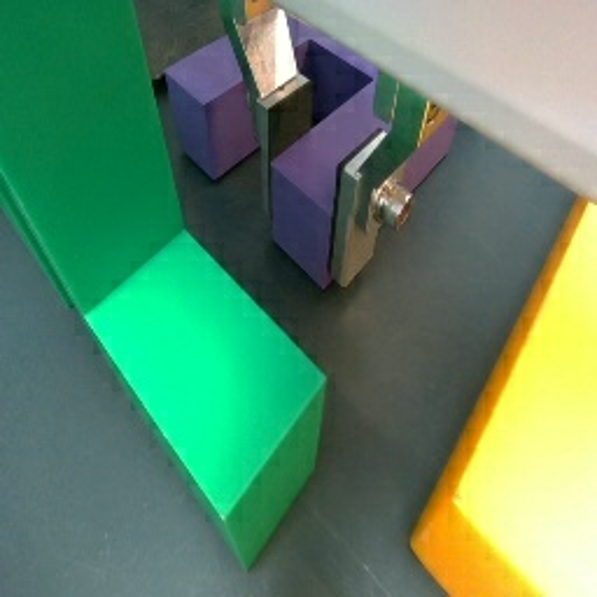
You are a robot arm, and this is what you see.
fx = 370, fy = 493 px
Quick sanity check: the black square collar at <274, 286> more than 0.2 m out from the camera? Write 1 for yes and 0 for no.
not in this picture
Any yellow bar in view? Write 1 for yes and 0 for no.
1
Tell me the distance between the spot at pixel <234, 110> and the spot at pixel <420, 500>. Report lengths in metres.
around 0.153 m
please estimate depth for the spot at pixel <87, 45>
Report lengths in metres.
around 0.063 m
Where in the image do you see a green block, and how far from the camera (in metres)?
<141, 283>, 0.090 m
